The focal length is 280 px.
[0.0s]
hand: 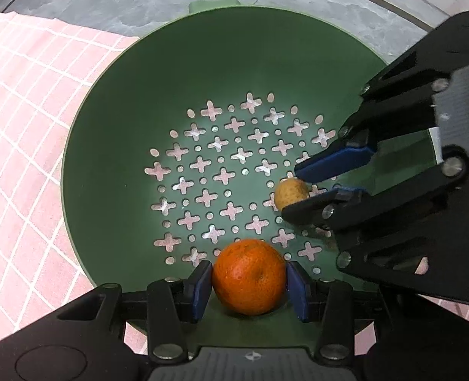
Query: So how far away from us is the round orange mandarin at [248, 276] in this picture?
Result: 12.3 cm
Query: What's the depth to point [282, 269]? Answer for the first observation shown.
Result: 13.0 cm
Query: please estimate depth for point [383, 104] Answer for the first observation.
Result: 11.1 cm
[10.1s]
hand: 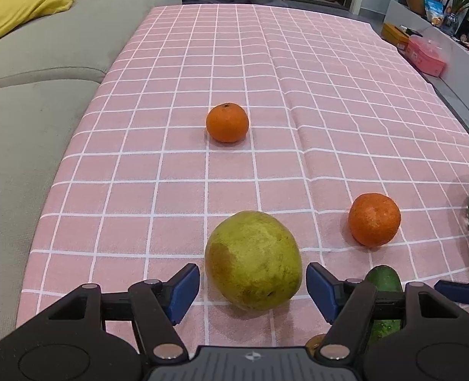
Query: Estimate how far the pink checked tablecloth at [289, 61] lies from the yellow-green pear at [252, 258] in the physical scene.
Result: 38.5 cm
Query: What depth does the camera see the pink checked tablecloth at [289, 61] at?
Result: 43.4 cm
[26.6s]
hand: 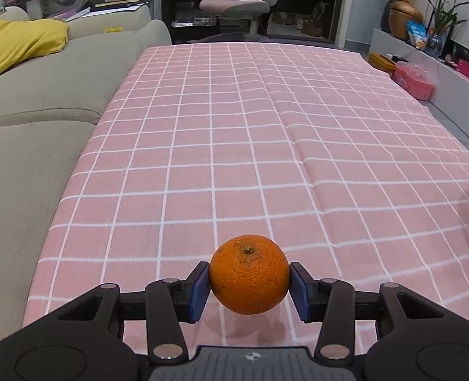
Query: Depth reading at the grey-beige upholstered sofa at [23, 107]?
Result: 43.8 cm
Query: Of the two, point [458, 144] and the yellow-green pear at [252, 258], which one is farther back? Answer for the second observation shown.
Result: point [458, 144]
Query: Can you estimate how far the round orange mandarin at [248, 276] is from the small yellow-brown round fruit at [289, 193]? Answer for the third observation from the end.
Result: 5.9 cm
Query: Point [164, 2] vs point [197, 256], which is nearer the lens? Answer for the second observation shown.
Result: point [197, 256]
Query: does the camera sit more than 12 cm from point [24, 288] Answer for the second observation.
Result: yes
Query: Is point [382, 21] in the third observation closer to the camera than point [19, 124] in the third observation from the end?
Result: no
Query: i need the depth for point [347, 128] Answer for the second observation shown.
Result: 32.9 cm
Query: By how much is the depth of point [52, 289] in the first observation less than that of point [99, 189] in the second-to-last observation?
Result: 7.2 cm
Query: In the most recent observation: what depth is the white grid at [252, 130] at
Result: 36.0 cm
